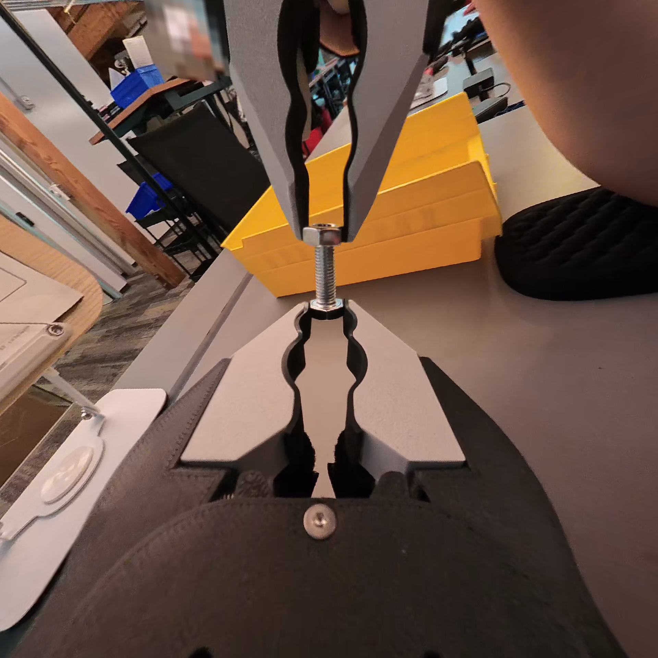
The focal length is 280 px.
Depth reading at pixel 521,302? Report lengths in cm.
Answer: The camera is 22.9 cm from pixel 521,302.
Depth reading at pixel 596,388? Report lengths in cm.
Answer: The camera is 16.8 cm from pixel 596,388.
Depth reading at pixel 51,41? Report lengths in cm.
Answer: The camera is 372.8 cm from pixel 51,41.
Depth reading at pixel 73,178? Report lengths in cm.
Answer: The camera is 218.8 cm from pixel 73,178.
